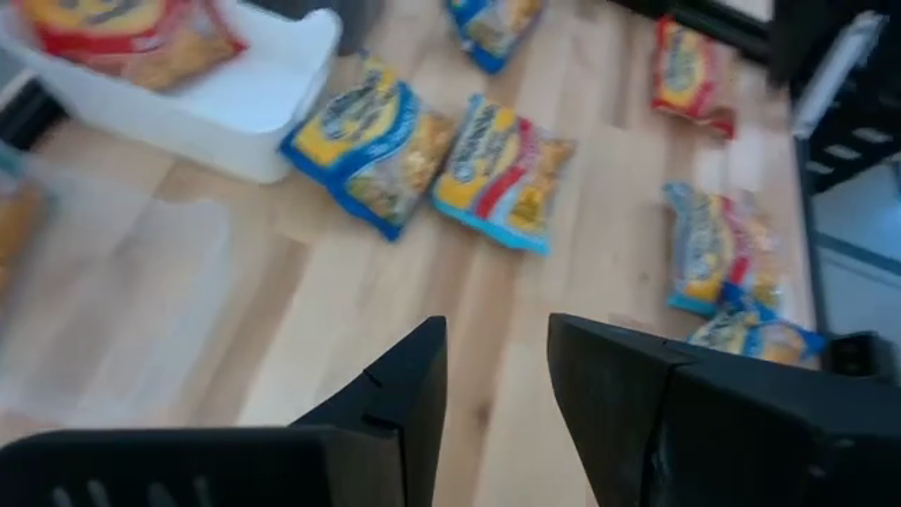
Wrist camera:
In the image, is the white plastic bin seen at column 276, row 86 up or down from the beef packet seen at column 496, row 188?

up

In the picture, would the beef packet seen at column 496, row 188 be moved right or left to get to the white plastic bin seen at column 276, row 86?

left

Would a straight-line move of 10 centimetres from the gripper's fingertips be enough to reach the blue Maruchan noodle packet seen at column 370, row 147?

no

Does a 40 centimetres forward stroke of the gripper carry the fingertips past the beef packet seen at column 496, row 188?

yes

